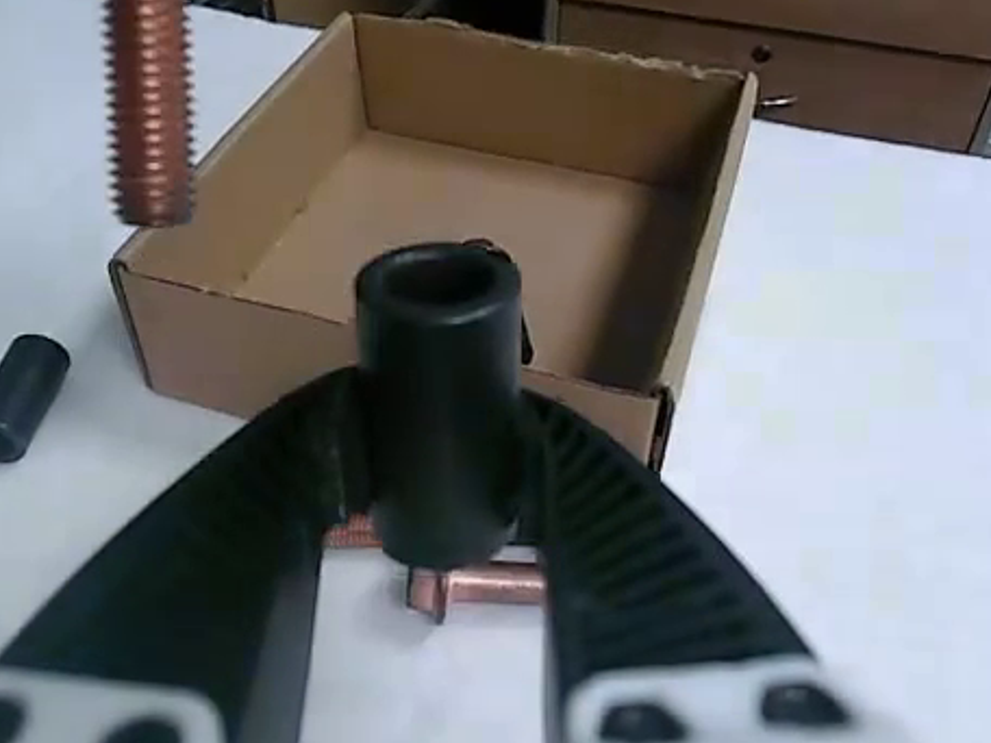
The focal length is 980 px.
Width-wise, the sleeve comes in at 2.1 centimetres.
The camera's distance to the sleeve comes out to 11.8 centimetres.
The physical length of the sleeve comes to roughly 4.4 centimetres.
